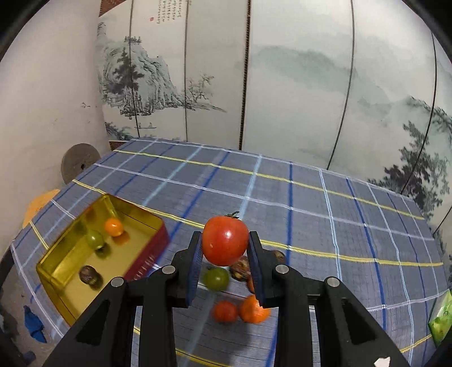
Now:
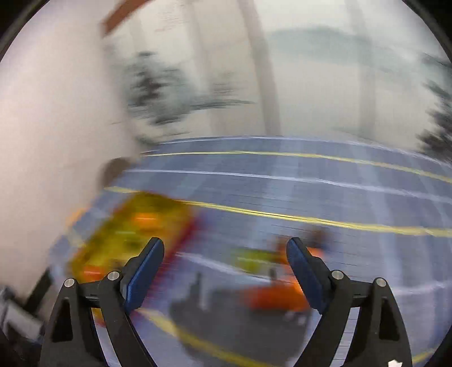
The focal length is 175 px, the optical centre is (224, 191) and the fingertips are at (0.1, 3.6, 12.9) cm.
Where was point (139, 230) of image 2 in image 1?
[109, 238]
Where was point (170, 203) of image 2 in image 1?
[143, 214]
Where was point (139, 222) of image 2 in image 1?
[110, 229]
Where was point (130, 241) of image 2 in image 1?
[99, 248]
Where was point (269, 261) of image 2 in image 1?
[232, 279]
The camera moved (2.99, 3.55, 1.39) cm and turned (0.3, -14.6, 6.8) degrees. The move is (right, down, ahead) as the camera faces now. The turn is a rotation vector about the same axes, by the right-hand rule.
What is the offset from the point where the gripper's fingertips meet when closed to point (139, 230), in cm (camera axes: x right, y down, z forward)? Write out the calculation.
In image 1: (109, 238)
Lens distortion: too large to triangulate
Depth by eye ≈ 28.9 cm
Right of the camera ≈ -15.8 cm
Down from the camera ≈ 7.1 cm
From the fingertips = (right, down, depth) - fingertips = (-15.8, 7.1, 28.9) - (0.1, 3.6, 12.9) = (-15.9, 3.5, 16.0) cm
Between the fingers? no
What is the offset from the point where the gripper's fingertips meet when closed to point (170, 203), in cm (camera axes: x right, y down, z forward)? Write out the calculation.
In image 1: (143, 214)
Lens distortion: too large to triangulate
Depth by eye ≈ 31.2 cm
Right of the camera ≈ -10.1 cm
Down from the camera ≈ 2.2 cm
From the fingertips = (right, down, depth) - fingertips = (-10.1, 2.2, 31.2) - (0.1, 3.6, 12.9) = (-10.2, -1.4, 18.3) cm
Between the fingers? no
